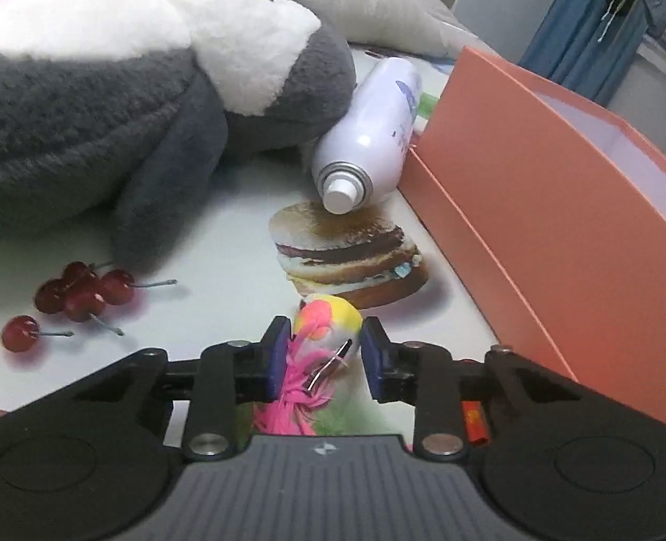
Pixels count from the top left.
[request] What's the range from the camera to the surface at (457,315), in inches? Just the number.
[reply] 9.0
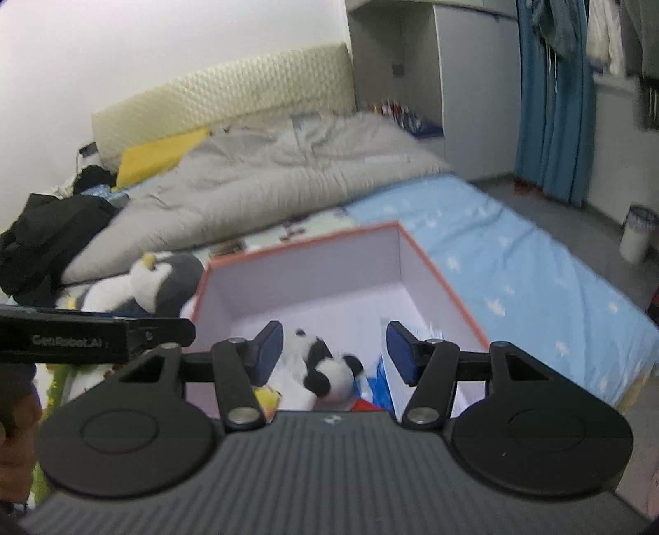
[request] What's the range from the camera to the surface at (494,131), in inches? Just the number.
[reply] 71.1
